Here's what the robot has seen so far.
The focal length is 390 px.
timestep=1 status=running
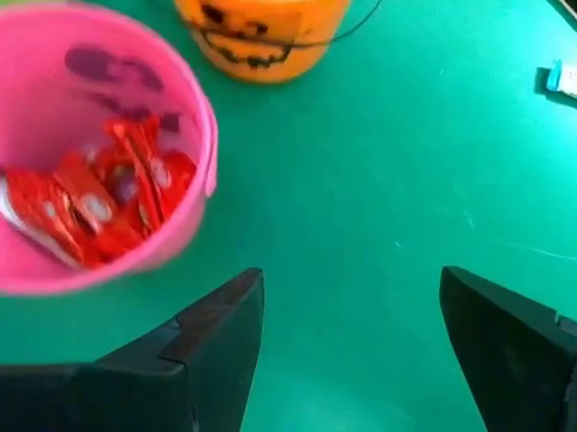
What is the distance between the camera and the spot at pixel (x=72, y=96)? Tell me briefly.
10.3 in.
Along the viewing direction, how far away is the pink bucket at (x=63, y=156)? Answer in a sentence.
It's 11.0 in away.
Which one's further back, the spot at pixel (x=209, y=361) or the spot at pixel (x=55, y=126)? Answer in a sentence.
That would be the spot at pixel (x=55, y=126).
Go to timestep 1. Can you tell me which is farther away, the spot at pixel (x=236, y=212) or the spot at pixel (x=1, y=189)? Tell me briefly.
The spot at pixel (x=236, y=212), I'd say.
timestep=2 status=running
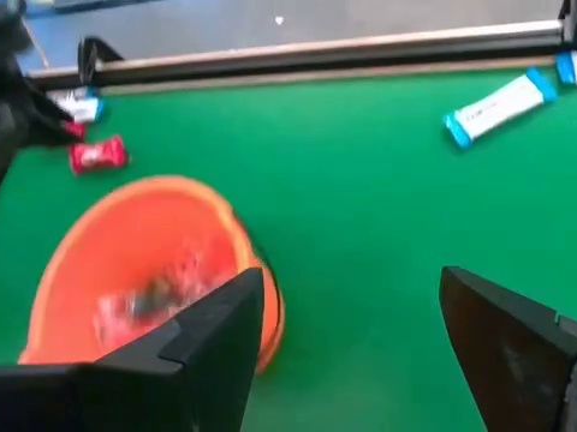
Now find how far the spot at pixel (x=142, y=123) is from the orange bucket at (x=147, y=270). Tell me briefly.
Straight line: 10.2 in.
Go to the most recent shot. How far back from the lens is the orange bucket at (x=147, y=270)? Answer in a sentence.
It's roughly 13.5 in from the lens.
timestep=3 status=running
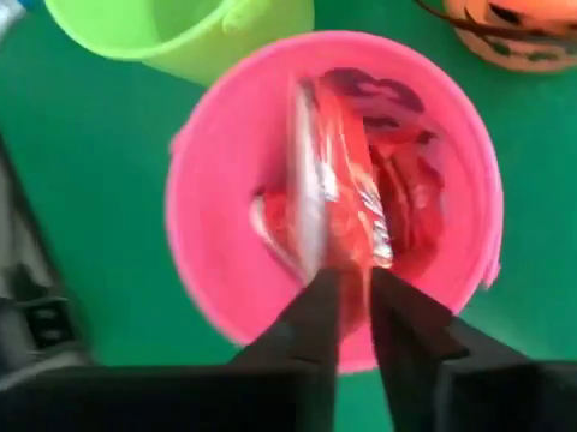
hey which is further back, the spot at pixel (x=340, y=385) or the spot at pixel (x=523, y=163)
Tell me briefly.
The spot at pixel (x=340, y=385), I'd say.
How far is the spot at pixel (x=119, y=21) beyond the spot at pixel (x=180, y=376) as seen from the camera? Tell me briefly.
Just about 9.1 in.
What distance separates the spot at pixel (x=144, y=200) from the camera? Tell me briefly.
13.7 in.
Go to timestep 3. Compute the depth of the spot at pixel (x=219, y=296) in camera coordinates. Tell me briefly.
Roughly 7.6 in from the viewpoint.
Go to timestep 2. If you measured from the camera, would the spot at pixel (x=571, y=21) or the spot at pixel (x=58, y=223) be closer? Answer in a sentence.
The closer one is the spot at pixel (x=571, y=21).
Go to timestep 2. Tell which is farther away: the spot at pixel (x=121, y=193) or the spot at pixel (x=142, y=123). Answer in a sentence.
The spot at pixel (x=142, y=123) sits farther back.
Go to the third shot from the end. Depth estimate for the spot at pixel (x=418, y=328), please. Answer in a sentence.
That's 11.8 in.
